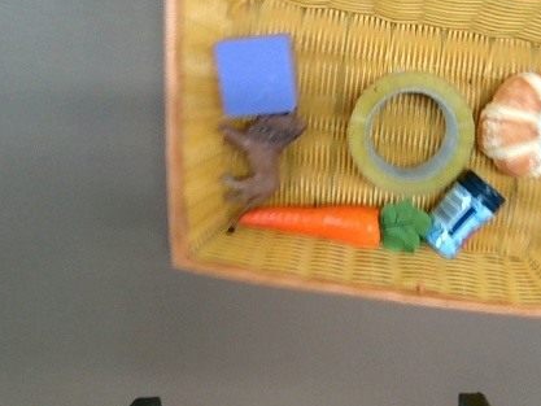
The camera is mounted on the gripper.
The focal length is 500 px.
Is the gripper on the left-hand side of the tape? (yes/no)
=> yes
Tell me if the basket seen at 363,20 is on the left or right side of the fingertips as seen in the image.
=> right
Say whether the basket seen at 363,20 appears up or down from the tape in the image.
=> up
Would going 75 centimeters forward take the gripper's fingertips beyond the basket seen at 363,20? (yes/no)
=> yes
